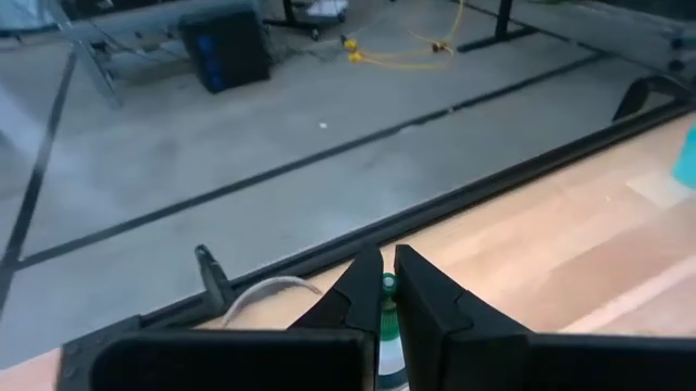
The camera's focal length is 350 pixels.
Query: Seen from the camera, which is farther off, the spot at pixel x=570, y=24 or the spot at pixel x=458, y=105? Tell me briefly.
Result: The spot at pixel x=570, y=24 is further.
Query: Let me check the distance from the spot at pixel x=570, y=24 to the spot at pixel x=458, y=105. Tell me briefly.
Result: I get 165 cm.
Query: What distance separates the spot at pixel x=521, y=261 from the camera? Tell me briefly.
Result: It's 34 cm away.
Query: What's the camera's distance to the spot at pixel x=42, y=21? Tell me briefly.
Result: Roughly 363 cm.
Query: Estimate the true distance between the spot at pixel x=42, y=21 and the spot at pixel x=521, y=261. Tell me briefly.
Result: Estimated: 509 cm.
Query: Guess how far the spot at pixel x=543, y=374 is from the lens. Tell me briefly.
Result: It's 4 cm away.
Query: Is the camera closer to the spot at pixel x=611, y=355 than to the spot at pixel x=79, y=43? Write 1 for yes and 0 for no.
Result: 1
